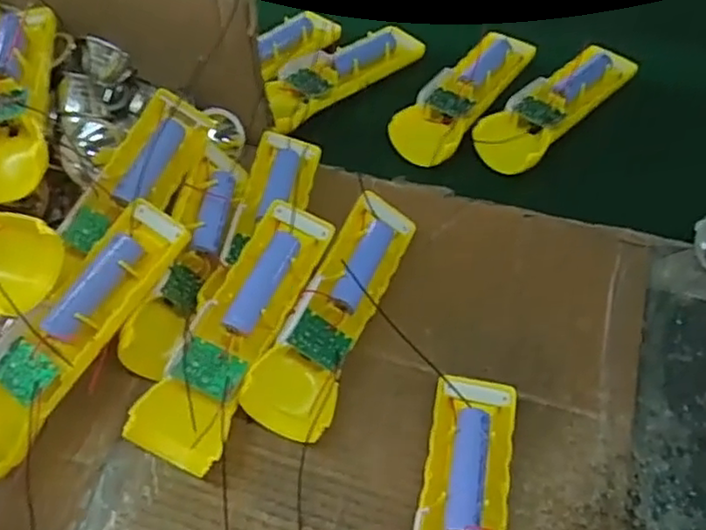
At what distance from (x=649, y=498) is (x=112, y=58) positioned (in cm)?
41.1

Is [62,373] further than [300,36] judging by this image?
No

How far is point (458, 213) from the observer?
0.435 meters

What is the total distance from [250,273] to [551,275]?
184 millimetres

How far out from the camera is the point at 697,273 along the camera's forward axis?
398mm

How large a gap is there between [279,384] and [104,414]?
0.100m

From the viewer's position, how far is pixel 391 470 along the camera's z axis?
0.351 meters

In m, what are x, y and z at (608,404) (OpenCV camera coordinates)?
(0.141, 0.077, 0.363)

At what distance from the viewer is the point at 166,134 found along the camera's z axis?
1.307ft

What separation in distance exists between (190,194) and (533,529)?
273mm

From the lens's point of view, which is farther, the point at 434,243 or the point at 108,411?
the point at 434,243

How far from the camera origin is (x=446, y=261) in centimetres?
42.0

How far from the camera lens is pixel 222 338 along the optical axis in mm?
363

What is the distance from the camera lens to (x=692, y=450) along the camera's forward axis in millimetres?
352

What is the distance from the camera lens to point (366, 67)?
19.93 inches

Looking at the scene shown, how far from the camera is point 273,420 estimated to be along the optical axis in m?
0.361

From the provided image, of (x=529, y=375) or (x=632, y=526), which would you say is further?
(x=529, y=375)

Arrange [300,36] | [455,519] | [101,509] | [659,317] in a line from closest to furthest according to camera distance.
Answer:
[455,519] → [101,509] → [659,317] → [300,36]

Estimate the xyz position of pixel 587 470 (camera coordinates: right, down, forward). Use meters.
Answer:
(0.124, 0.108, 0.347)

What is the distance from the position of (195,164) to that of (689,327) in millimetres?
317

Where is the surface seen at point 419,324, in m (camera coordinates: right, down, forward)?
(0.040, 0.036, 0.399)

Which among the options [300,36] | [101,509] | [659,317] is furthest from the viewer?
[300,36]

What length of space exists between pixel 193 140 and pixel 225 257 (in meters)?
0.082
